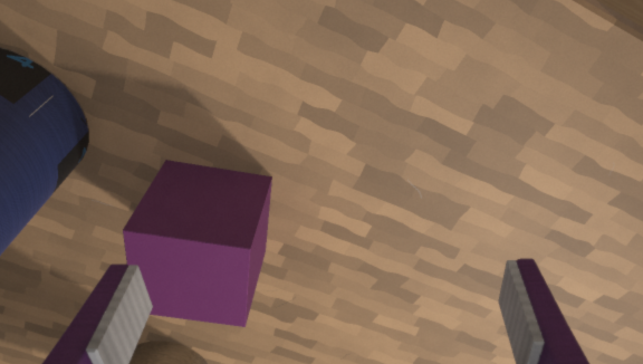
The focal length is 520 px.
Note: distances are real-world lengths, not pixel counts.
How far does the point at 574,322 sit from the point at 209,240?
221 mm

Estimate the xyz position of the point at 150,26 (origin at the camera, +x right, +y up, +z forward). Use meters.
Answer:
(-0.069, 0.063, 0.217)

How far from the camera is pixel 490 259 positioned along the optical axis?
0.275m

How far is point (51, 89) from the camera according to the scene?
0.225 metres

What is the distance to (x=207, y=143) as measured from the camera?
0.815 feet

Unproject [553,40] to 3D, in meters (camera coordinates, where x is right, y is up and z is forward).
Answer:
(0.094, 0.057, 0.201)

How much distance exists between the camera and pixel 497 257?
0.897 ft

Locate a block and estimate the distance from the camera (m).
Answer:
(200, 241), 0.216 m

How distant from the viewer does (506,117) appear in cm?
22.4

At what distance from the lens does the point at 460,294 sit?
0.961 feet

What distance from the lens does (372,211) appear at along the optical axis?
26.3 cm

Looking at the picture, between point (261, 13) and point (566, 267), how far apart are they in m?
0.204

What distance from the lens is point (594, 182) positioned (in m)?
0.239
